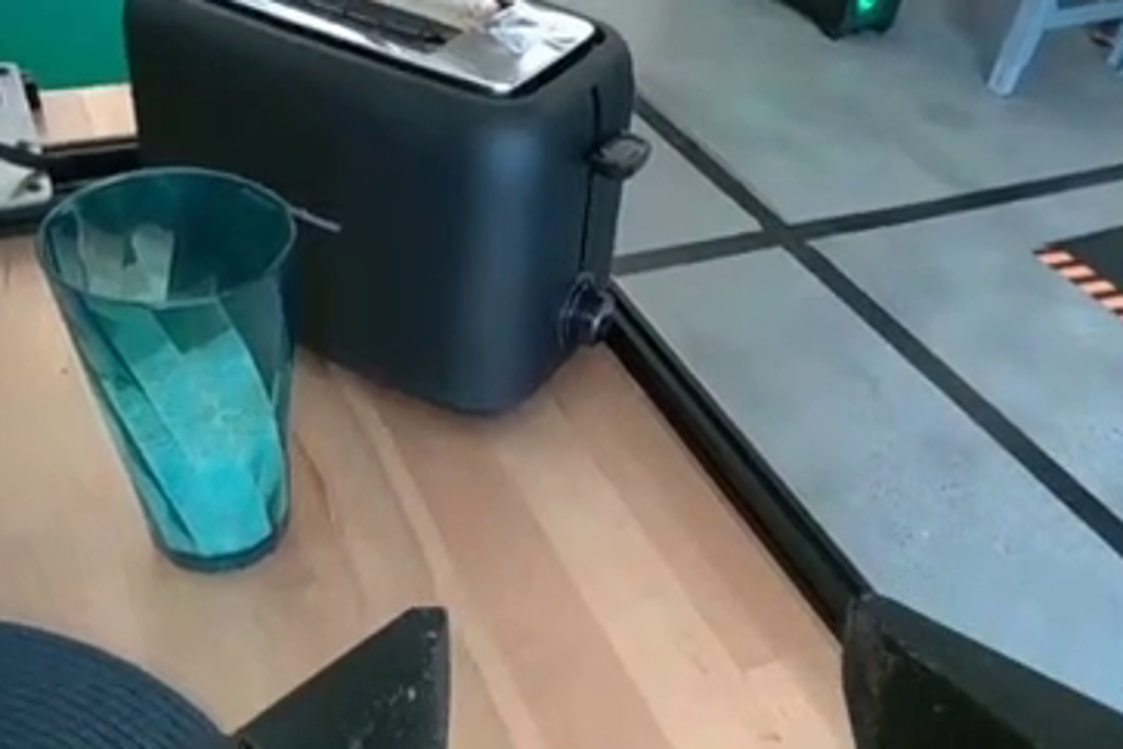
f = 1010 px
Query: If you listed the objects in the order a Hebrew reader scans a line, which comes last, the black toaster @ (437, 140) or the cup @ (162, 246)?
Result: the cup
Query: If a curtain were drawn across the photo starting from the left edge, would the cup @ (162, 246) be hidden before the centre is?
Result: yes
